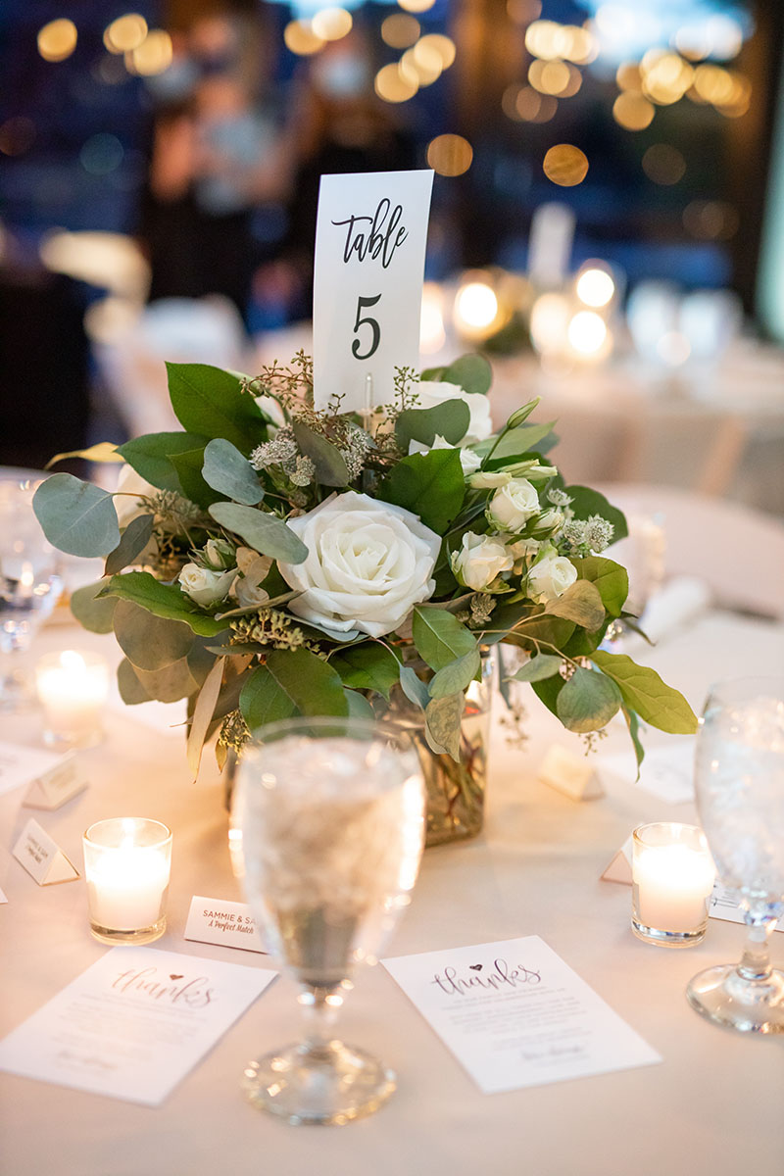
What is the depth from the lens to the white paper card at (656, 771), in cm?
119.6
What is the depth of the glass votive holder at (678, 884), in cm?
87.1
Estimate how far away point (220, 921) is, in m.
0.85
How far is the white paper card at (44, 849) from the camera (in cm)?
93.6
